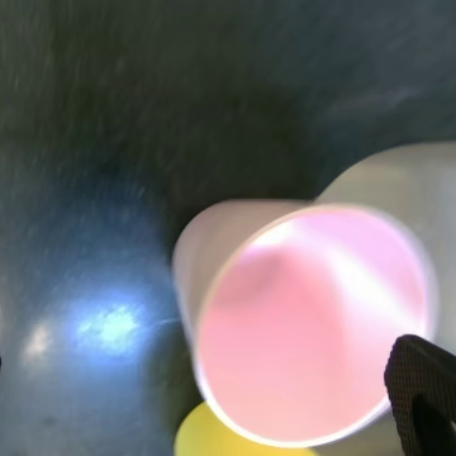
the yellow cup in-plane gripper correction = 1.6 cm right and 11.0 cm down
axial distance tip to the yellow cup = 7.0 cm
